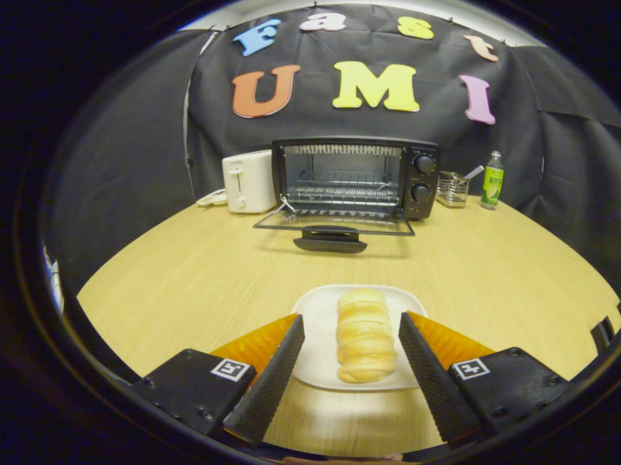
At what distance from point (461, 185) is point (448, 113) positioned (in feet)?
1.400

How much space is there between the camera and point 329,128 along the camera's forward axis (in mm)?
706

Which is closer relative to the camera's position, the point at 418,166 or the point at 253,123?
the point at 418,166

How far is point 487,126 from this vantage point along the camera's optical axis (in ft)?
1.767

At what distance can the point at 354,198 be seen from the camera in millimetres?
473

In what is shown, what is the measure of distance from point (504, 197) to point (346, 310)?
1.002 meters

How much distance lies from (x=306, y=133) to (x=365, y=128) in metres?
0.218

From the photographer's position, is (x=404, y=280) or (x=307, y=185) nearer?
(x=404, y=280)

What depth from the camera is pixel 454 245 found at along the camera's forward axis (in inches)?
12.01

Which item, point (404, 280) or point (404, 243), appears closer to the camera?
point (404, 280)

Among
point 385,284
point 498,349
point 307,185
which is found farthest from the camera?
point 307,185

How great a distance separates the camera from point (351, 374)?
115mm

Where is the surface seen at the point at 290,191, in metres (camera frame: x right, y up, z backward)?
(-0.046, 0.102, -0.454)

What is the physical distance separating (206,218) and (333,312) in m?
0.454

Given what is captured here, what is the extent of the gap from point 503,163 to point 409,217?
727mm

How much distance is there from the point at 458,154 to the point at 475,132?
0.153 metres

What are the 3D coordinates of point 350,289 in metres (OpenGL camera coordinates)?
(0.043, -0.074, -0.228)

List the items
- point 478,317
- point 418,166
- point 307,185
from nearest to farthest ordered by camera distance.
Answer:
point 478,317 < point 418,166 < point 307,185

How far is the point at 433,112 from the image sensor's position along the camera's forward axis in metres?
0.588

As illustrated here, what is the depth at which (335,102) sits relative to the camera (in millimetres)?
664

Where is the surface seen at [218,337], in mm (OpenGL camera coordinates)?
(-97, -114, -170)

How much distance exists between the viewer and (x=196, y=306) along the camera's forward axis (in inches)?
8.29

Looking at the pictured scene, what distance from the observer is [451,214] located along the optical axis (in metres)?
0.431
